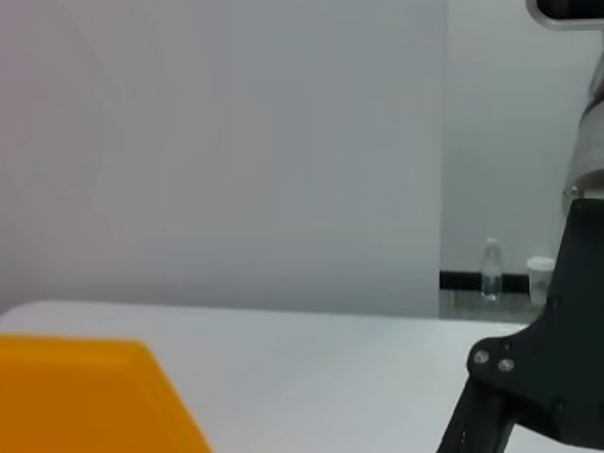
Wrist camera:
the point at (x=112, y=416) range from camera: 46.0 centimeters
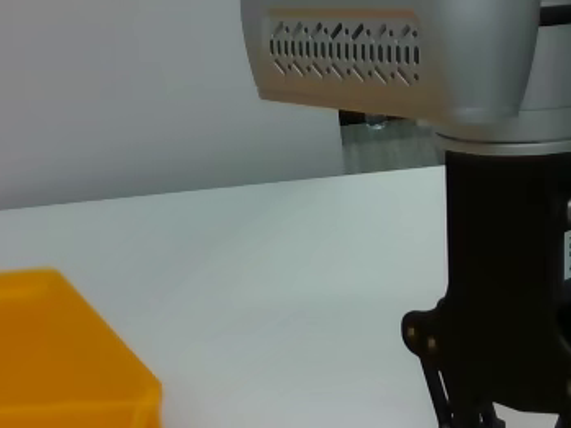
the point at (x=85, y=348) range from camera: 39.9 centimeters
